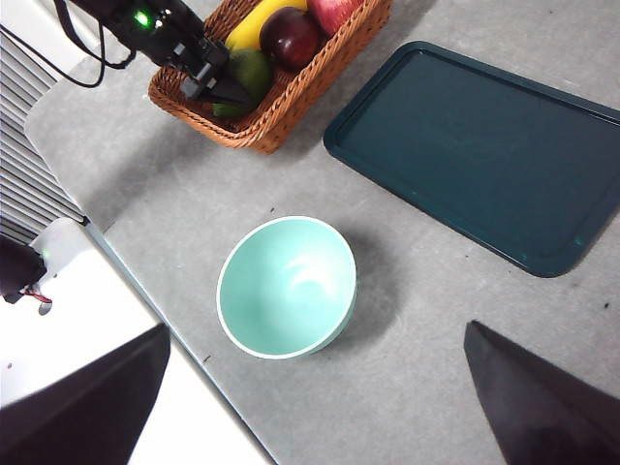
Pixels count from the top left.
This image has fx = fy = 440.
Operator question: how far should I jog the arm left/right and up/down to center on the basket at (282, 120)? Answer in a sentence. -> In the plane at right angles to the fingers, the tool must move to align with the basket at (282, 120) by 3.6 cm to the left and 1.6 cm up.
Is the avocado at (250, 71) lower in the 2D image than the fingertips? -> No.
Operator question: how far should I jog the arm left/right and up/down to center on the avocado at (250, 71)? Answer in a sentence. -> In the plane at right angles to the fingers, the tool must move to align with the avocado at (250, 71) by 7.1 cm to the left and 6.2 cm up.
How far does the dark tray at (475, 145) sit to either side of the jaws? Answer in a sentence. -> Taken left-right from the claw, the dark tray at (475, 145) is located 14.5 cm to the right.
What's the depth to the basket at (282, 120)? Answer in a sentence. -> Seen from the camera, the basket at (282, 120) lies at a depth of 44.8 cm.
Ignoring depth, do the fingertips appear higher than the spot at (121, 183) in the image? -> No.
